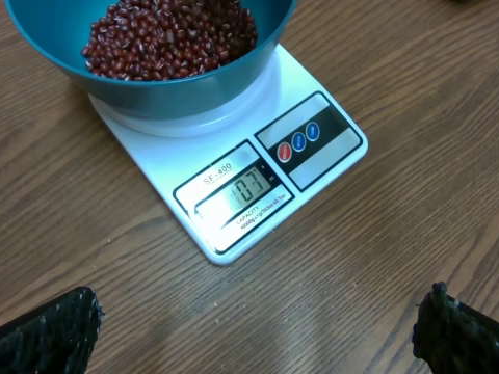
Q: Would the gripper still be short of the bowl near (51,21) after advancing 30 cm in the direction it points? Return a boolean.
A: false
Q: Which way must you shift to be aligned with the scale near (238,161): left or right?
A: Left.
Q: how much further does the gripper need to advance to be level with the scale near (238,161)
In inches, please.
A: It's 6.1 in.
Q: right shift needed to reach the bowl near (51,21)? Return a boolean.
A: false
